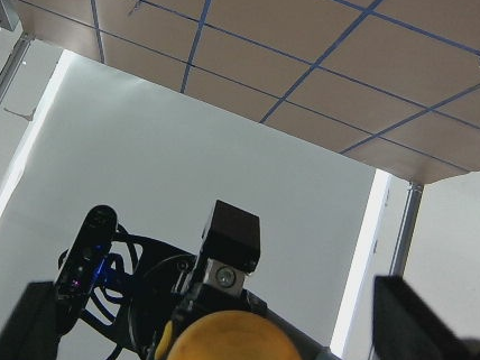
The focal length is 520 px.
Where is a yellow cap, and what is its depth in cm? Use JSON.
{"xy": [227, 340], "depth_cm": 15.6}
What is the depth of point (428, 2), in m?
0.72
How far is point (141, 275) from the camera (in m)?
0.35
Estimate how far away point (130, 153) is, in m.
2.38
